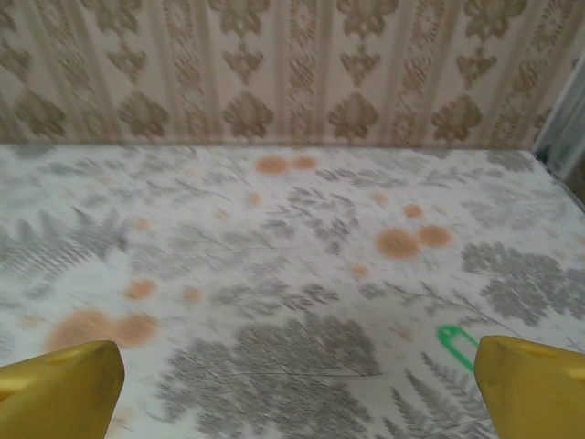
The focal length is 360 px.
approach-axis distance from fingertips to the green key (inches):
5.3
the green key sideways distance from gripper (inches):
4.9 to the right
